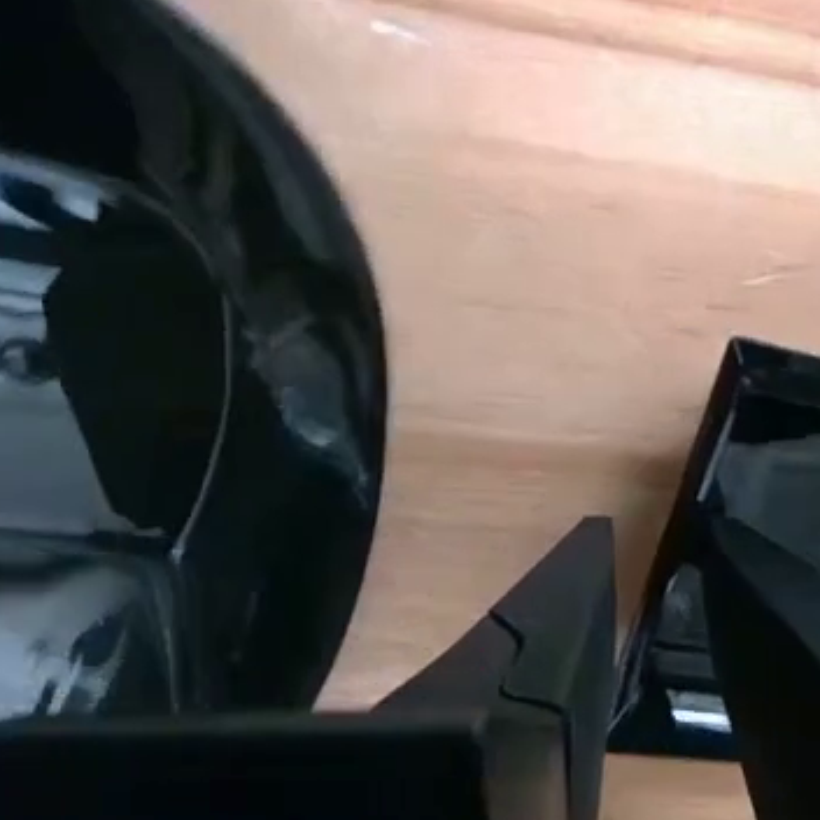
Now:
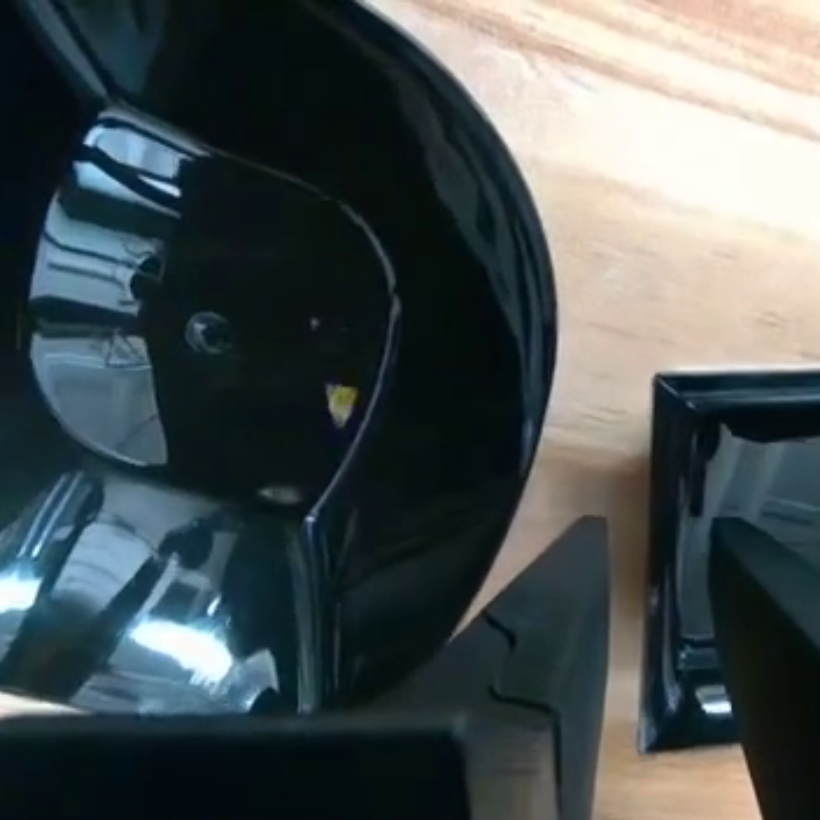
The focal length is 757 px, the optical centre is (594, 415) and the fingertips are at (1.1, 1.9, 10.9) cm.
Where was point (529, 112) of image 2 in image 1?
[348, 63]
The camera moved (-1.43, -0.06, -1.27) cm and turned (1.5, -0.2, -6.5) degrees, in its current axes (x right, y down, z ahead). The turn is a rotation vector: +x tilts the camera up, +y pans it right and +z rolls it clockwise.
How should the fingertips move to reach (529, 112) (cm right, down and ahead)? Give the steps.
Same point in image 1: (348, 63)
Lens distortion: small
Without the rotation = (348, 63) rotated by (-1.5, 0.2, 6.5) degrees = (394, 62)
Parallax in x = 394 - 529 = -135 px
Pixels from centre = 394 - 594 = -200 px
Depth = (focal length × move right - pixels from centre × move ahead) / parallax = (757 × (-1.43) - (-200) × (-1.27)) / (-135) = (-1082.51 - 254) / (-135) = -1336.51 / (-135) = 9.9 cm
Right of the camera = (x - centre x) × depth / focal length = (529 - 594) × 9.9 / 757 = -0.9 cm
Down from the camera = (y - centre y) × depth / focal length = (112 - 415) × 9.9 / 757 = -4.0 cm
Offset = (right, down, depth) - fingertips = (-0.9, -4.0, 9.9) - (1.1, 1.9, 10.9) = (-2.0, -5.9, -1.0) cm
Between the fingers? no
